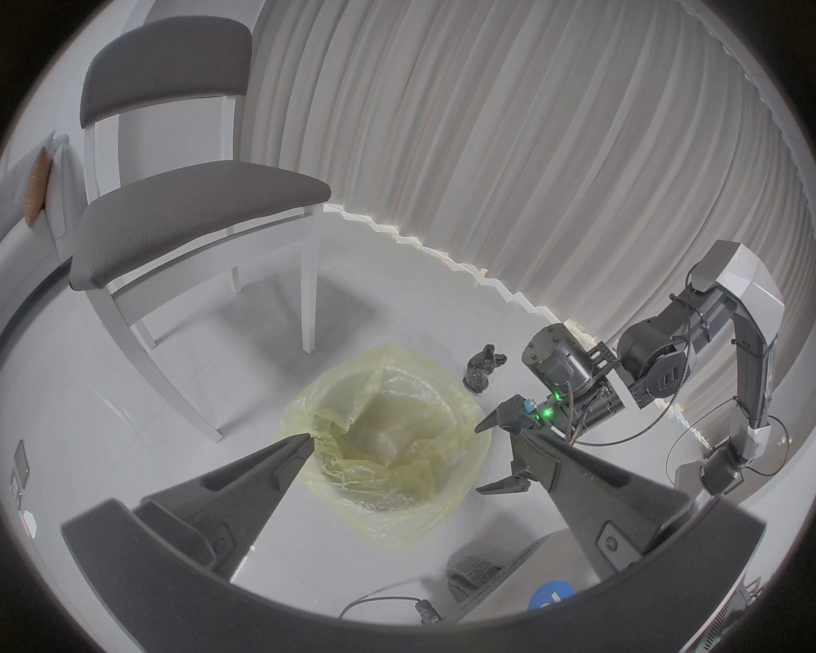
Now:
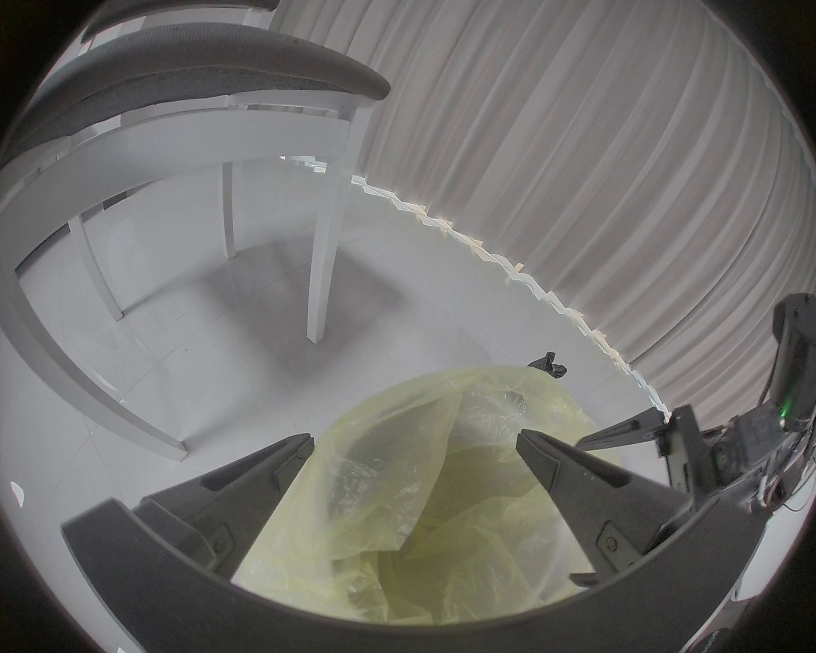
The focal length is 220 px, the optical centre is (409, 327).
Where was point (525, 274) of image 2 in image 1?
[492, 278]
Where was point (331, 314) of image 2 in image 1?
[320, 331]
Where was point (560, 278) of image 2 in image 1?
[525, 279]
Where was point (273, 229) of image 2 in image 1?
[268, 265]
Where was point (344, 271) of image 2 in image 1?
[328, 296]
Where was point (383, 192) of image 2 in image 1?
[361, 217]
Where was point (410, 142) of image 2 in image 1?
[379, 171]
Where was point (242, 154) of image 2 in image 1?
[255, 253]
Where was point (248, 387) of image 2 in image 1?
[263, 388]
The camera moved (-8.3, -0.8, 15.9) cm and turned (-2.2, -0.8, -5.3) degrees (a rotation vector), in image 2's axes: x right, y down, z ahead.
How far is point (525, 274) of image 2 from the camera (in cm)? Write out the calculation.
Match in image 1: (492, 278)
Lens distortion: too large to triangulate
Depth by eye ~ 114.2 cm
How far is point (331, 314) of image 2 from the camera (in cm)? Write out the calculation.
Match in image 1: (320, 331)
Lens distortion: small
Without the rotation = (320, 331) rotated by (2.2, 0.8, 5.3) degrees = (324, 315)
Shift in x = 324 - 331 = -7 px, too small to triangulate
Depth by eye ~ 51.1 cm
